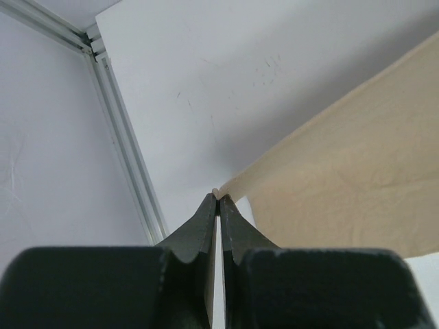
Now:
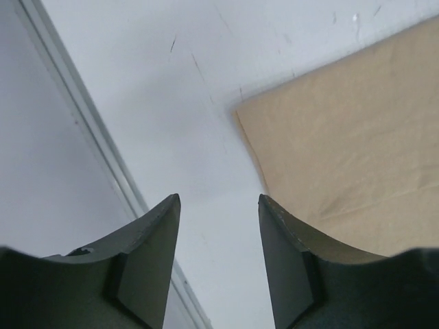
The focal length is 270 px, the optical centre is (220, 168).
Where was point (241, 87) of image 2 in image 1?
[212, 116]
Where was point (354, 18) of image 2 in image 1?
[263, 85]
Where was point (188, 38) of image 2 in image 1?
[187, 93]
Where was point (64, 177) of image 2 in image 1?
[104, 170]
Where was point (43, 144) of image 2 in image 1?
[96, 149]
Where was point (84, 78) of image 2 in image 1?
[129, 112]
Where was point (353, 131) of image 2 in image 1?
[268, 137]
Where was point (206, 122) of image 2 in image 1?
[194, 135]
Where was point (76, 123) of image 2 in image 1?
[114, 143]
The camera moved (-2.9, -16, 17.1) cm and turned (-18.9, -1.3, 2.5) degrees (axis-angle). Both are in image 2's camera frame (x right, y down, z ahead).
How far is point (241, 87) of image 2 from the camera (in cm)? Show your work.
In image 1: (212, 116)
Lens distortion: small
With the camera's turn undone = (212, 116) rotated by (18.9, 1.3, -2.5) degrees = (213, 14)
Shift in y = 14 - 87 = -73 px
Pixels from centre = 14 - 168 = -154 px
Depth = (focal length * move down - pixels from centre * move ahead) / shift = (270 * (-16) - (-154) * 17.1) / (-73) = (-4320 - (-2633.4)) / (-73) = -1686.6 / (-73) = 23.1 cm
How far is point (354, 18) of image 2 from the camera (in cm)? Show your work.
In image 1: (263, 85)
Lens distortion: small
With the camera's turn undone = (263, 85) rotated by (18.9, 1.3, -2.5) degrees = (271, -31)
Shift in x = 271 - 354 = -83 px
Pixels from centre = 271 - 220 = 51 px
Depth = (focal length * move right - pixels from centre * move ahead) / shift = (270 * (-2.9) - 51 * 17.1) / (-83) = (-783 - 872.1) / (-83) = -1655.1 / (-83) = 19.9 cm
